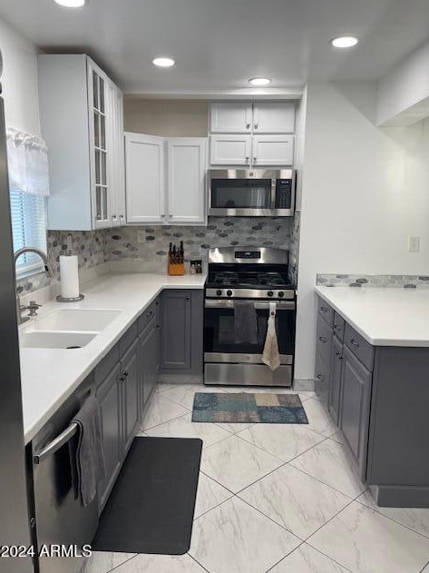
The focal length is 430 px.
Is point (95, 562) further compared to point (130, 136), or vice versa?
point (130, 136)

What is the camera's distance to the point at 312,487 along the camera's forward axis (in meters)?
2.35

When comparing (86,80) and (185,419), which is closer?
(86,80)

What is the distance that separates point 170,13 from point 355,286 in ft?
7.51

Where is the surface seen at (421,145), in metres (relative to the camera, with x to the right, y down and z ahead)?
(1.54, -1.05, 3.22)

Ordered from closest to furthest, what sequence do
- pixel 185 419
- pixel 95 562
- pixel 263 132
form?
pixel 95 562
pixel 185 419
pixel 263 132

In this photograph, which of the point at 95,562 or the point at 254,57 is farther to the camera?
the point at 254,57

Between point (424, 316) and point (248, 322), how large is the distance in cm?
135

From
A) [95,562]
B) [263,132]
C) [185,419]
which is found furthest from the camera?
[263,132]

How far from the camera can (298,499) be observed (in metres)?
2.24

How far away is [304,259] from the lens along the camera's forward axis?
135 inches

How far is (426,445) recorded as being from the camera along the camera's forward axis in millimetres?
2141

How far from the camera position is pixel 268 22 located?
86.7 inches

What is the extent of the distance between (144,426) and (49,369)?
4.97ft

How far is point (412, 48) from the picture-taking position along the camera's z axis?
251cm

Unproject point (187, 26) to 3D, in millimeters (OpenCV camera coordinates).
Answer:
(-143, -1360, 2264)

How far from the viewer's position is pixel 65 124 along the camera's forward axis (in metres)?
2.65

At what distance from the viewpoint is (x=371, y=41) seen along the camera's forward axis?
242 centimetres

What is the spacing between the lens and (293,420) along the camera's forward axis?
3.08 metres

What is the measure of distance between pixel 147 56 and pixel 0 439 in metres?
2.55

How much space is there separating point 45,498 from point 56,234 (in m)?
2.00

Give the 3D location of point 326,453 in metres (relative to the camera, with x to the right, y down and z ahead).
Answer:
(0.69, 1.03, 2.67)

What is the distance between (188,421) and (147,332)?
27.7 inches
